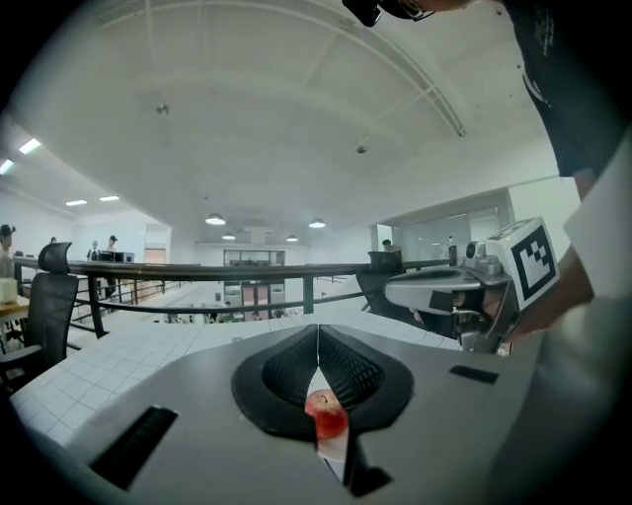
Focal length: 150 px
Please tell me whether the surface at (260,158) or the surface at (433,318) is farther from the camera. the surface at (260,158)
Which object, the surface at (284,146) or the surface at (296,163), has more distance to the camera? the surface at (296,163)
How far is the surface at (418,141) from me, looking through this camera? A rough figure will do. 2.6 m
